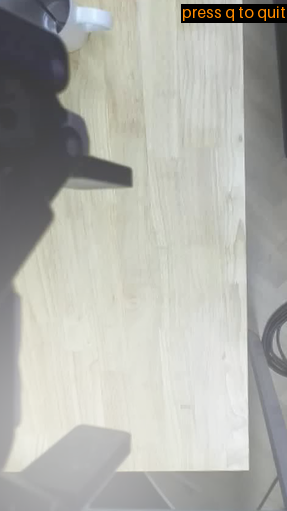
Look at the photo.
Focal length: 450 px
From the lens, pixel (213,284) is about six hundred seventy-nine millimetres away.
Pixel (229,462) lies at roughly seven hundred seventy-four millimetres from the camera.
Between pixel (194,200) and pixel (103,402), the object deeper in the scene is pixel (103,402).
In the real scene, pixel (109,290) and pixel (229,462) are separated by three hundred sixty-four millimetres, point to point.
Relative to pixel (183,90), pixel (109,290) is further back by one hundred two millimetres.
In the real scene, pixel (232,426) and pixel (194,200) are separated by three hundred eighty-eight millimetres, point to point.
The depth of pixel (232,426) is seven hundred fifty-two millimetres.
